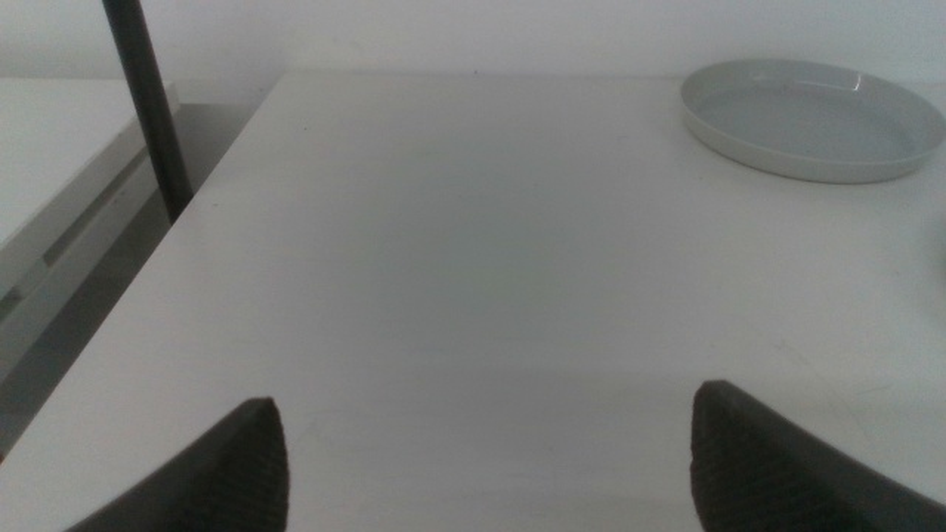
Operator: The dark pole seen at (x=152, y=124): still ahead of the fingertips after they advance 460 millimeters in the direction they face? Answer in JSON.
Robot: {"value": false}
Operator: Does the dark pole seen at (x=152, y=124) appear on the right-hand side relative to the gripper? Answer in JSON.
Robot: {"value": false}
